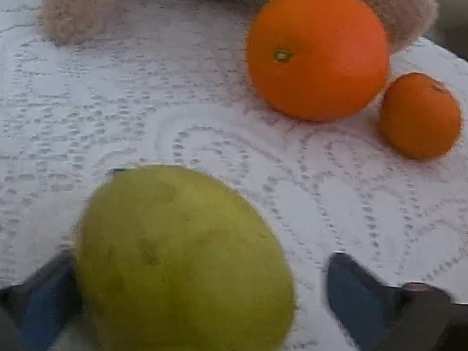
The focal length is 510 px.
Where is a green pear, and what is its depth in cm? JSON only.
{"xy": [187, 289], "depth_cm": 9.9}
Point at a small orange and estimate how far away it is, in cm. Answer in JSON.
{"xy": [419, 113], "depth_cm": 24.0}
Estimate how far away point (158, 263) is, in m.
0.101
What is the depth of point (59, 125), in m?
0.215
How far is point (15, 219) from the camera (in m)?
0.172
